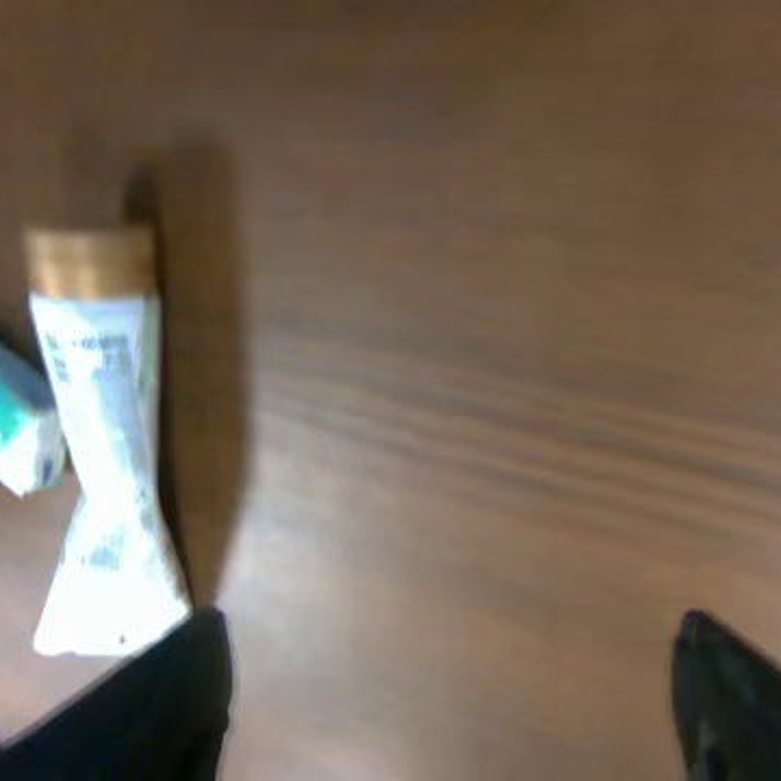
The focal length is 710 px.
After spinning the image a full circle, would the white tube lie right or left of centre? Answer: left
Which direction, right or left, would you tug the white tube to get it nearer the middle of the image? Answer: right
